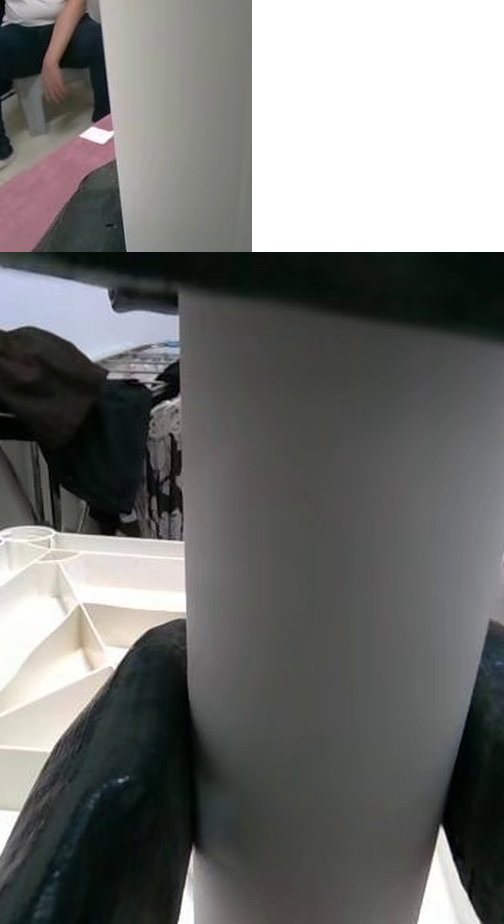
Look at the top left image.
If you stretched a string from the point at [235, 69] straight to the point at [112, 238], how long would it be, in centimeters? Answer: Approx. 2.9 cm.
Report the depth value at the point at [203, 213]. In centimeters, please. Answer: Approx. 5.3 cm.
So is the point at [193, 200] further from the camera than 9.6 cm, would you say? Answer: No.
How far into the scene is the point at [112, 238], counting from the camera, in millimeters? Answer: Approx. 65 mm.
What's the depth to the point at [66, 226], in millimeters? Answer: Approx. 68 mm.
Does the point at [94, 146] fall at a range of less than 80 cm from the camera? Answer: Yes.
